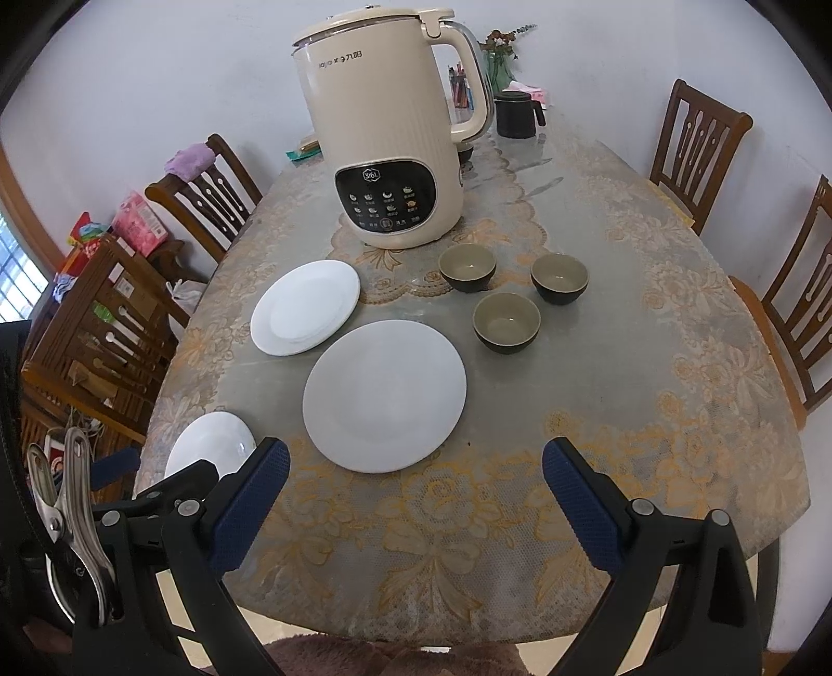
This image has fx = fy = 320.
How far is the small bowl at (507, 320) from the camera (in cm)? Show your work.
Real size: about 6.0 cm
Edges: (473, 323), (540, 323)
Apparent size = 540 - 473 = 67 px
Distance = focal length * real size / apparent size = 320 * 6.0 / 67 = 28.7 cm
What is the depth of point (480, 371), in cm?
28.1
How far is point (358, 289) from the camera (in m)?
0.352
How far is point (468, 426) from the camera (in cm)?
25.4
